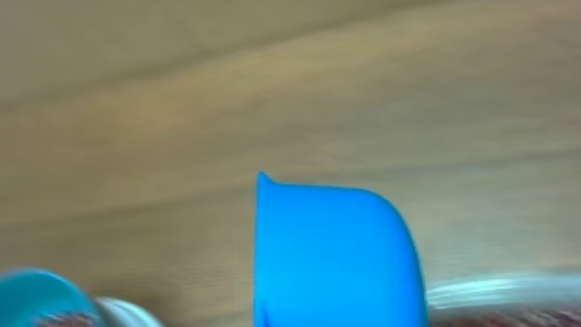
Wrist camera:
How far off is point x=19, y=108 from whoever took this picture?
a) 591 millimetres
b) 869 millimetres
a
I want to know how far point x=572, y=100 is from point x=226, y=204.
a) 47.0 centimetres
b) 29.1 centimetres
b
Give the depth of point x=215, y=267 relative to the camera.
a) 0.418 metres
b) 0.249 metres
a
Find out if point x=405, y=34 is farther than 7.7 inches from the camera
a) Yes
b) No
a
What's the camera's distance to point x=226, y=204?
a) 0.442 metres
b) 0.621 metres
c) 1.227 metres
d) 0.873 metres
a
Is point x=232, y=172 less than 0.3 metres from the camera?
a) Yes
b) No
b
